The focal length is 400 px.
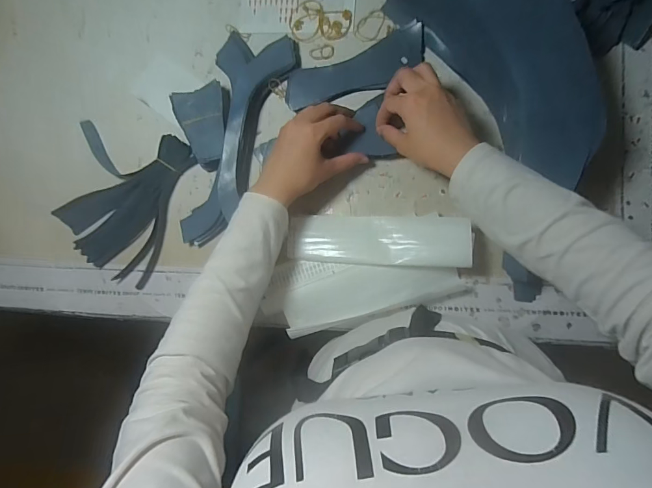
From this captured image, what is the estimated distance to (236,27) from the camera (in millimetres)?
512

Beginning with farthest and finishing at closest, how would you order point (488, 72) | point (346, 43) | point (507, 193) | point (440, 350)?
1. point (346, 43)
2. point (488, 72)
3. point (507, 193)
4. point (440, 350)

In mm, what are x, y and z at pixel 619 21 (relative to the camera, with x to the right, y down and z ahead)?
(321, -243, 434)

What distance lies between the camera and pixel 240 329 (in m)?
0.382

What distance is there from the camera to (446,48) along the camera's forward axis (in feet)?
1.534

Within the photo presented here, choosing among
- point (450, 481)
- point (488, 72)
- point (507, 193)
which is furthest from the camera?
point (488, 72)

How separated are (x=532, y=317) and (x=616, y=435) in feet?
0.991

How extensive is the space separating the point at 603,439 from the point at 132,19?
2.138ft

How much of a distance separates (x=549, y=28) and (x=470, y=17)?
8.2cm

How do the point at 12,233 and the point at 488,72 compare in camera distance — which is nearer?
the point at 488,72

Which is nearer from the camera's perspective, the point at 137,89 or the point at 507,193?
the point at 507,193

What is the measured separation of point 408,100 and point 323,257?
7.51 inches

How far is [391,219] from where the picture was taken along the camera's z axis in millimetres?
450

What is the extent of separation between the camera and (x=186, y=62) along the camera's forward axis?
0.523 meters

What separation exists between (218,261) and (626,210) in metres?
0.441

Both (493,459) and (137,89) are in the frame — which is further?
(137,89)

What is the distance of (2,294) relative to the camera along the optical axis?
1.783ft

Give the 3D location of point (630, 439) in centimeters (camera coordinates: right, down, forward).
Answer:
(12.4, 8.0, 16.2)

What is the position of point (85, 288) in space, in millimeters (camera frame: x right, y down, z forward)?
(-318, 59, 526)

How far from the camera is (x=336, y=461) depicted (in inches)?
7.24

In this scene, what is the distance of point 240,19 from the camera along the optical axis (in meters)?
0.511

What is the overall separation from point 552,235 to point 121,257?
1.619ft

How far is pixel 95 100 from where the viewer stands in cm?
53.3
